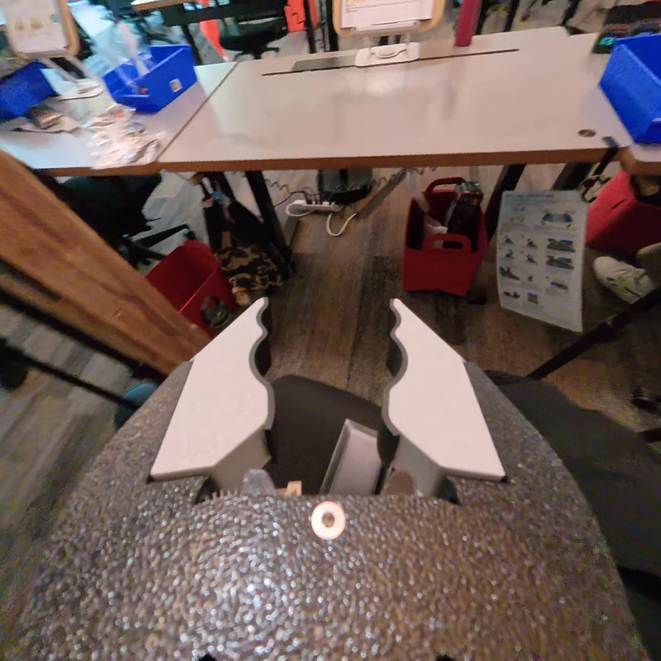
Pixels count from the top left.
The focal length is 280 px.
Q1. Judge whether the spot at pixel (55,436) lies more than 250 cm away from the camera.
A1. nope

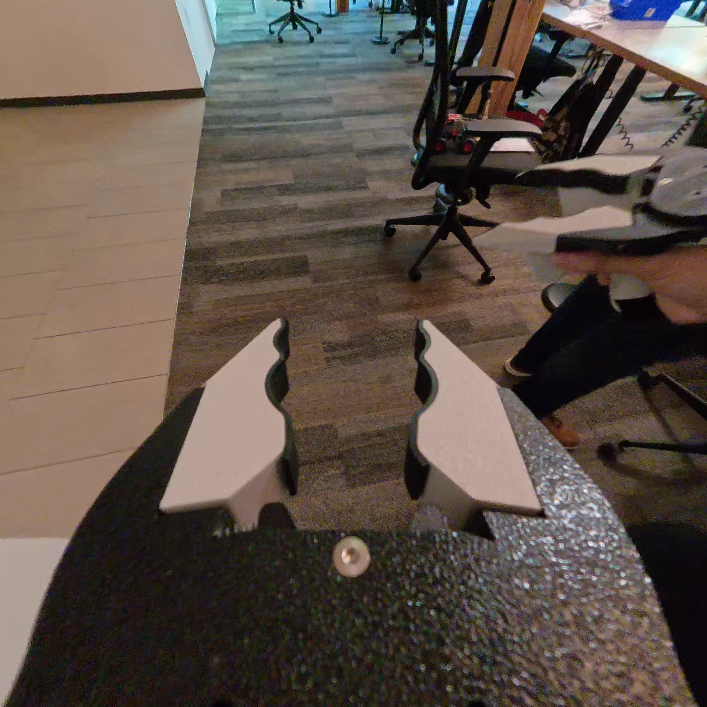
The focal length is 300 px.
Q2. Judge whether the spot at pixel (222,408) lies more than 18 cm away from the camera.
A2. nope

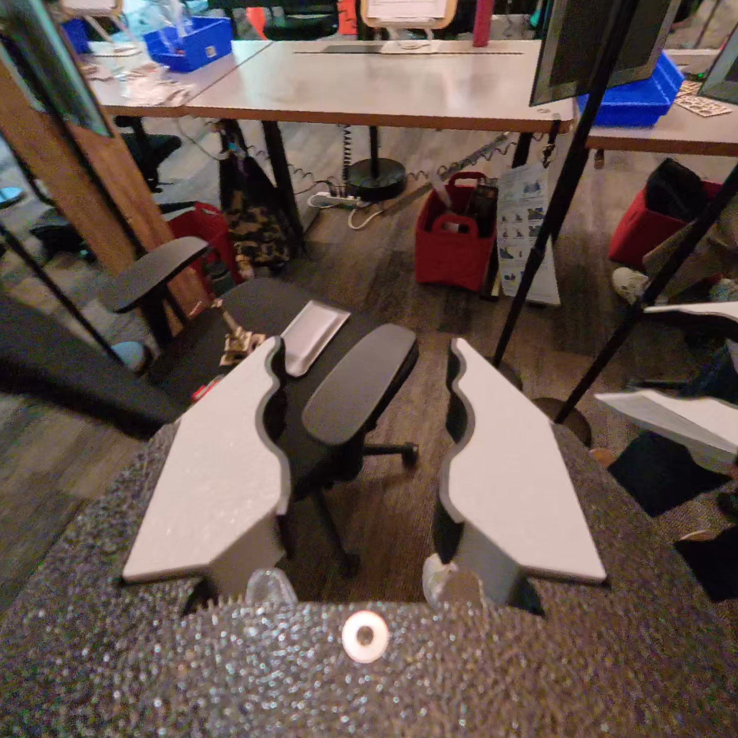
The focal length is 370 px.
Q3. Judge whether the spot at pixel (313,46) lies more than 300 cm away from the camera.
A3. nope

